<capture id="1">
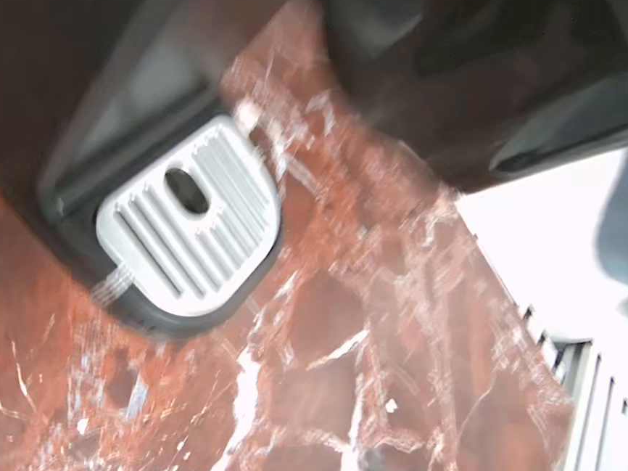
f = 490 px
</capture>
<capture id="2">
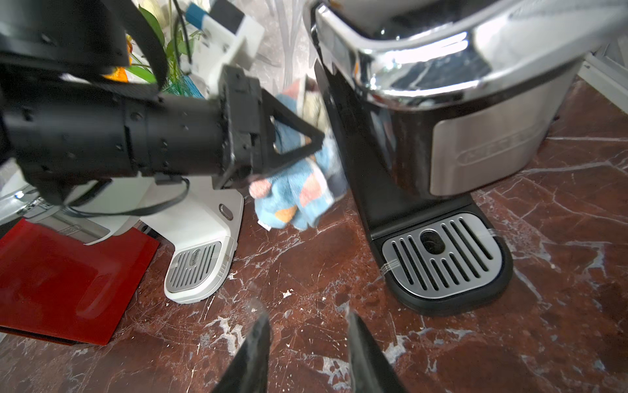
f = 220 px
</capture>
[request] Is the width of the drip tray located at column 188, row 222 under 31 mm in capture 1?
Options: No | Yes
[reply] No
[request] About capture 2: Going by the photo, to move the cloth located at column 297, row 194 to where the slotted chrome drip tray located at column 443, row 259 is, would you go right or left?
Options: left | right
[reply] right
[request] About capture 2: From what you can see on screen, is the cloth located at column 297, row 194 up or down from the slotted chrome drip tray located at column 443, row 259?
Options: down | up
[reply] up
